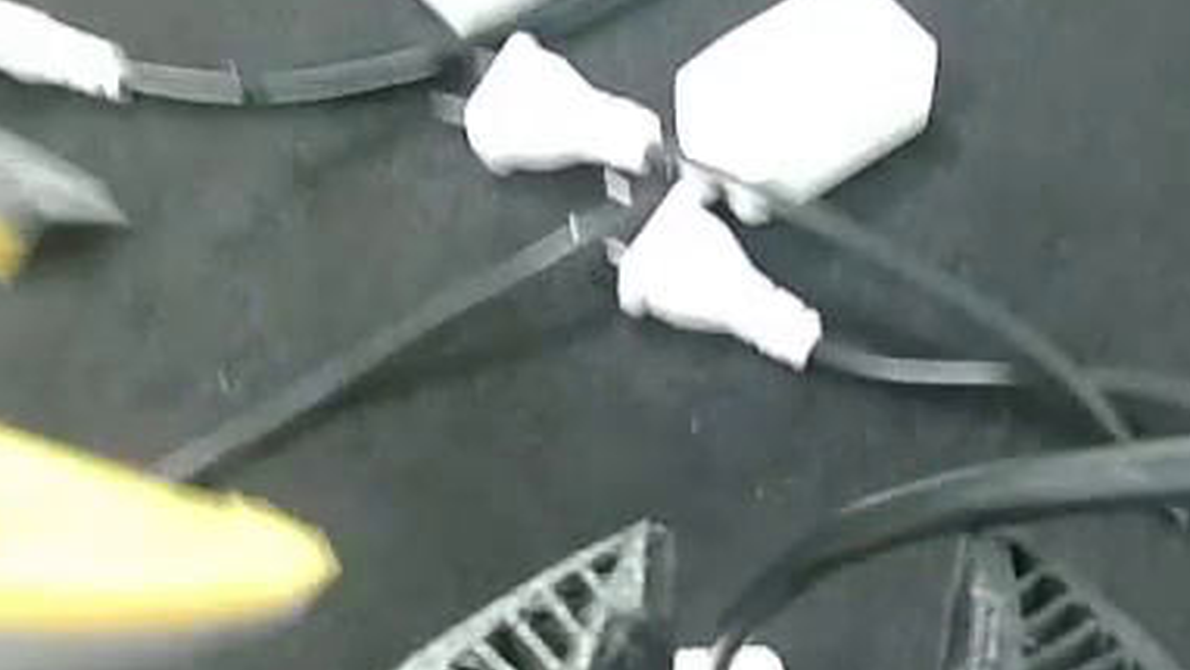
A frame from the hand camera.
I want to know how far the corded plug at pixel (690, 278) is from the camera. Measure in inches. Around 10.6 in
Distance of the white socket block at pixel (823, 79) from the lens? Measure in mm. Around 277 mm
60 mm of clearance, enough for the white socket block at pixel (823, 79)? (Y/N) Y
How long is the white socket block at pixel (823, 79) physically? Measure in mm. Around 52 mm
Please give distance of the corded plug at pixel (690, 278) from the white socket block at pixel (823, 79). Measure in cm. Around 4.8 cm
